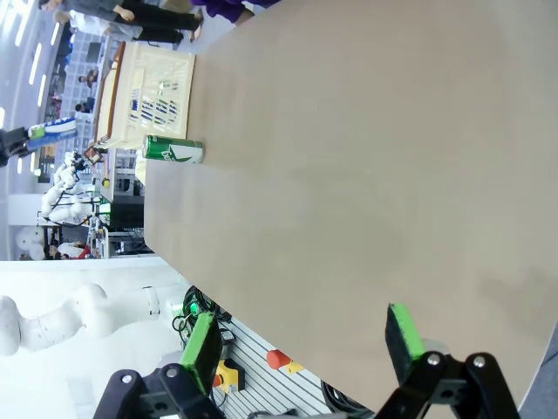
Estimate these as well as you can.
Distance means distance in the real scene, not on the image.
The distance from the spot at pixel 303,197 to the spot at pixel 304,67 is 180 mm.
A string stretched from the spot at pixel 194,274 to the spot at pixel 90,355 would measure 933 mm.
Looking at the spot at pixel 423,32 and the spot at pixel 90,355, the camera sits closer to the spot at pixel 423,32.
Of the pair the spot at pixel 194,274 and the spot at pixel 304,67, the one farther out is the spot at pixel 194,274.
Looking through the camera, the spot at pixel 388,90 is about 294 mm away.
Measured from the camera, the spot at pixel 303,197 is 407 mm away.
The spot at pixel 466,230 appears at a camera distance of 233 mm.
